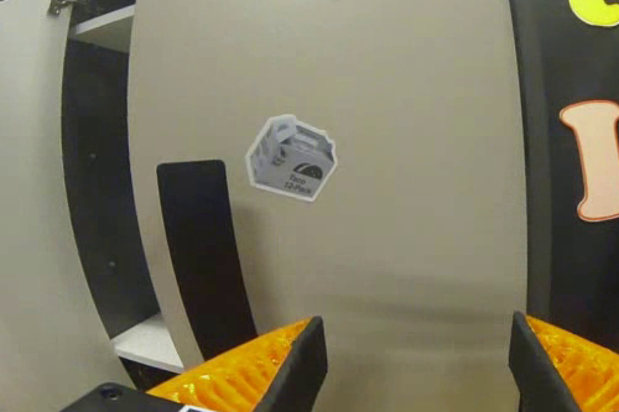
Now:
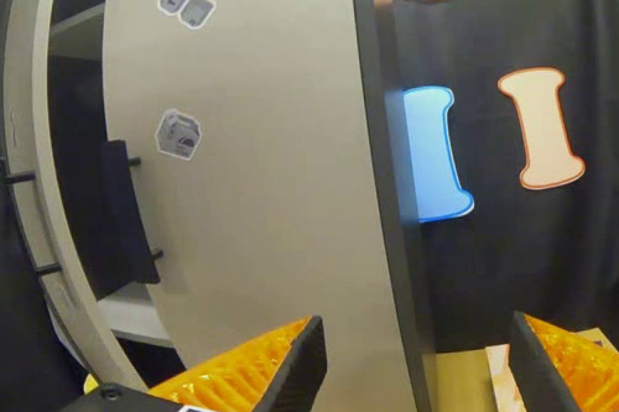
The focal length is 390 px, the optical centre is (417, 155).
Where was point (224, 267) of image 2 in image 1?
[343, 314]
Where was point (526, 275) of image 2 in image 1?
[572, 304]
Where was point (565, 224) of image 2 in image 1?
[614, 256]
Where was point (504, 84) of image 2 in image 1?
[565, 116]
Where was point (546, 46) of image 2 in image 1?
[604, 78]
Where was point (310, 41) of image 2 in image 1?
[473, 65]
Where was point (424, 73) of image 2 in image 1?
hidden
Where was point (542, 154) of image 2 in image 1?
[600, 186]
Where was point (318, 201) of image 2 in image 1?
[470, 242]
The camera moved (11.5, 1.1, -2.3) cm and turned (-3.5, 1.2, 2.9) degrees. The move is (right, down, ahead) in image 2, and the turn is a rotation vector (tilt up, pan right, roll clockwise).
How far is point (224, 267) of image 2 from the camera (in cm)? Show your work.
In image 1: (343, 314)
Lens distortion: too large to triangulate
Estimated depth ≈ 30.5 cm
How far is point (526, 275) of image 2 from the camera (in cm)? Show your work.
In image 1: (572, 304)
Lens distortion: too large to triangulate
Estimated depth ≈ 85.4 cm
